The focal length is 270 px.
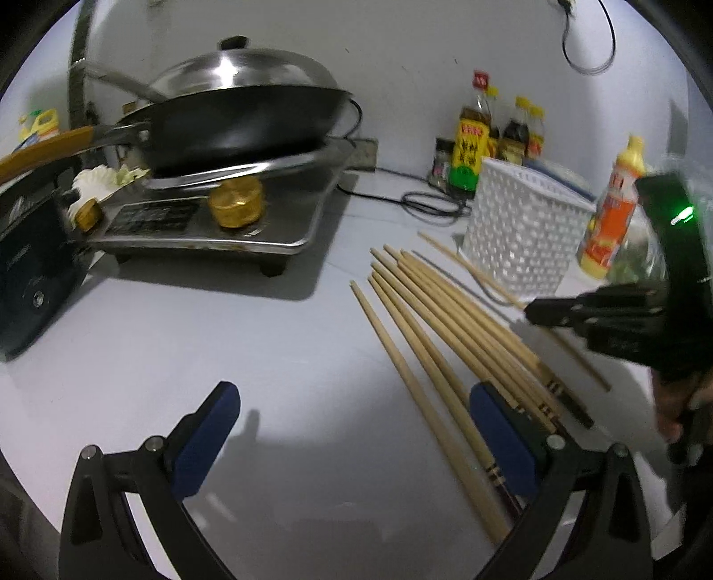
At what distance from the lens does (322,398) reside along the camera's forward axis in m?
0.159

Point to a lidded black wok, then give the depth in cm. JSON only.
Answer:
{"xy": [250, 116], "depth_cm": 19.4}

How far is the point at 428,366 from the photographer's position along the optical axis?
0.581 feet

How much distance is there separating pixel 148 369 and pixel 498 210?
0.318m

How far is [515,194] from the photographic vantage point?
0.611 ft

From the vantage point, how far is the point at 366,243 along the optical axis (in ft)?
0.993

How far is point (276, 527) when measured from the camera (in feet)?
0.320

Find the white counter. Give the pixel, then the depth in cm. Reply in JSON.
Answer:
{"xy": [268, 339], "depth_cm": 19.1}

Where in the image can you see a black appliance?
(31, 277)

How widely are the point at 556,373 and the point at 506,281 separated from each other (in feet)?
0.313

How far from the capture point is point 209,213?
0.190m

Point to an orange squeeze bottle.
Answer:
[611, 214]

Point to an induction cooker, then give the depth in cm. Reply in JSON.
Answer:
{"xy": [232, 223], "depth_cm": 16.9}

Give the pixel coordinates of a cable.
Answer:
(428, 205)

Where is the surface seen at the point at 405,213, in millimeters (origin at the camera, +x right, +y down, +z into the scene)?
(78, -135, 384)

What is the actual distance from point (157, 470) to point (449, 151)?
577 millimetres

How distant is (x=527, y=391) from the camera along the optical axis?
158 mm

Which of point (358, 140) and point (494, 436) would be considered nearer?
point (494, 436)

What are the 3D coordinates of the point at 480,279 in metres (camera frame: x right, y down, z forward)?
(0.127, -0.025, 0.251)

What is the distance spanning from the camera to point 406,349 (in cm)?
19.2

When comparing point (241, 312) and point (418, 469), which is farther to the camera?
point (241, 312)

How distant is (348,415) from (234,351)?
0.303ft

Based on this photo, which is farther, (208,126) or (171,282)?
(171,282)
